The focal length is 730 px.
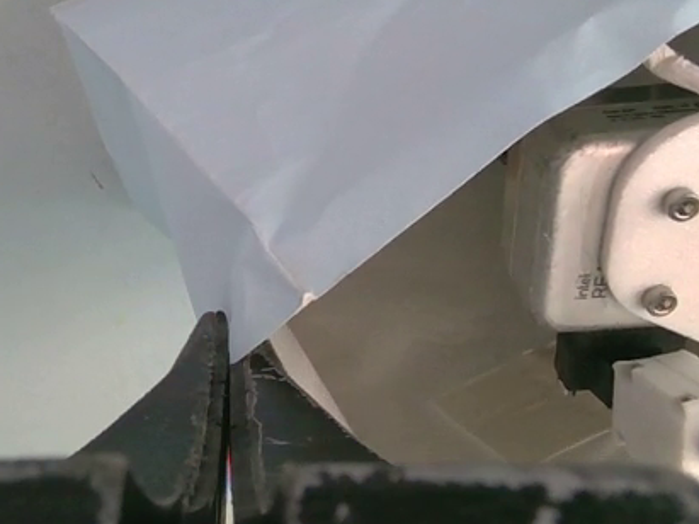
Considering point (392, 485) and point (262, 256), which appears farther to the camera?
point (262, 256)

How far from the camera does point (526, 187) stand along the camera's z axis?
0.481 feet

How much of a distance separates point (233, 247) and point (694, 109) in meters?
0.086

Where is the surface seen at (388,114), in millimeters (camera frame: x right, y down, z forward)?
(7, -27, 137)

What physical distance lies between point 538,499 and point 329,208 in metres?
0.096

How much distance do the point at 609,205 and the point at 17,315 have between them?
29.2 cm

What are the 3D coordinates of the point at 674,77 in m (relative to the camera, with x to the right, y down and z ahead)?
(0.054, -0.031, 0.132)

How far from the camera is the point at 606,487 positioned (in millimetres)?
35

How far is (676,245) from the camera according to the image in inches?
5.53

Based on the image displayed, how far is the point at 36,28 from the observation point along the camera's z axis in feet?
1.211

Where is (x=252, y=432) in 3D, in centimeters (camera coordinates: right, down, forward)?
(-1.2, 2.0, 8.6)

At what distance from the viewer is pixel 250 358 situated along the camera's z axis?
11.6cm

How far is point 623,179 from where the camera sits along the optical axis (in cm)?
13.5

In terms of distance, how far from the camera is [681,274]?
14.3 cm

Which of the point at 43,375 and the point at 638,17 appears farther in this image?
the point at 43,375

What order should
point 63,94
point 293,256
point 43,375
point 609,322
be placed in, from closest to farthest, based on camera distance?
point 293,256 < point 609,322 < point 43,375 < point 63,94

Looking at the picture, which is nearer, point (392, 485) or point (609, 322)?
point (392, 485)

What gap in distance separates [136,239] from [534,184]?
0.868ft

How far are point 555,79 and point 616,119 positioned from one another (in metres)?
0.019

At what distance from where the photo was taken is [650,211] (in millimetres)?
137

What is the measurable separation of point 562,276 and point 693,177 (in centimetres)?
2.7

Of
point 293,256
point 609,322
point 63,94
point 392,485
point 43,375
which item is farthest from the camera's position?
point 63,94

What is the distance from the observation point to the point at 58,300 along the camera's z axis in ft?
1.136
